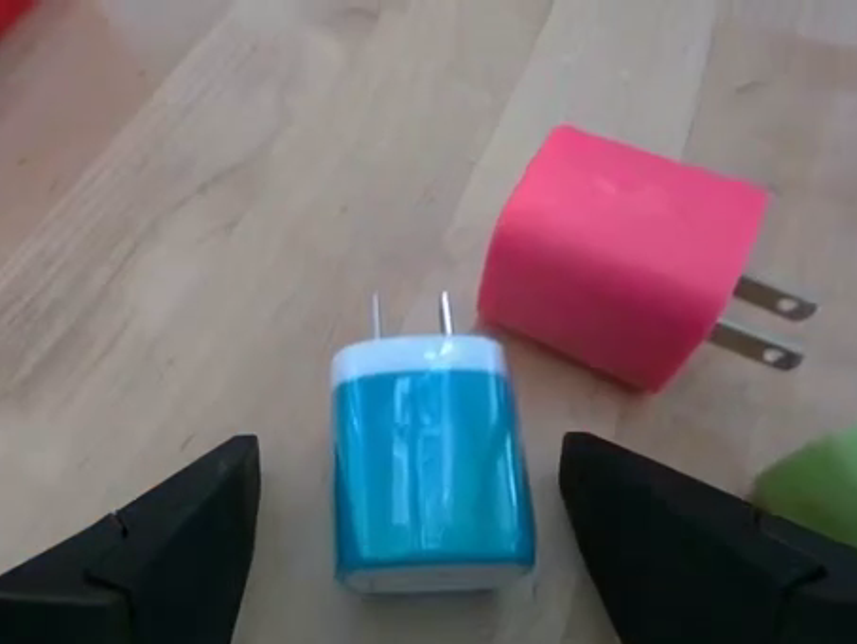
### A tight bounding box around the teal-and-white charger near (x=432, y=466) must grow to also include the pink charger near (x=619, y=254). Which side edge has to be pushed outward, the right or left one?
Right

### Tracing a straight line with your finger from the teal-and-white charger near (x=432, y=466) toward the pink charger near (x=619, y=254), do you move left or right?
Right

